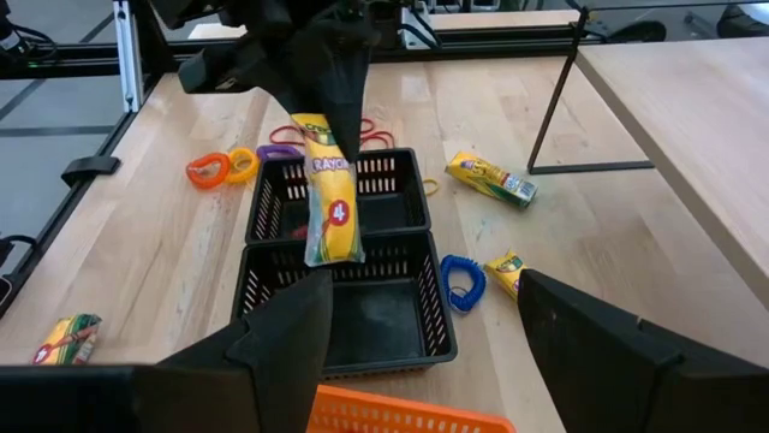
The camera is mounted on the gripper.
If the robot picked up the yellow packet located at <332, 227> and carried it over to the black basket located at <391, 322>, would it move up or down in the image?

Down.

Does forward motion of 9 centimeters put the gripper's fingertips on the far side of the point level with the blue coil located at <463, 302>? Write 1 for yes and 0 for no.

0

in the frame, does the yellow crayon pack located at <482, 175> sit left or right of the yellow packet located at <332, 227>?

Right.

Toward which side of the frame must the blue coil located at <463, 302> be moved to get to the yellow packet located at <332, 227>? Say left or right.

Left.

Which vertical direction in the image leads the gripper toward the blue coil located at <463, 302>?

Down.

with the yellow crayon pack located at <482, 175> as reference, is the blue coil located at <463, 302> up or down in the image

Down.

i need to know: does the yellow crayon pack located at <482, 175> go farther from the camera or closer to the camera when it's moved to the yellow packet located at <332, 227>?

Closer.

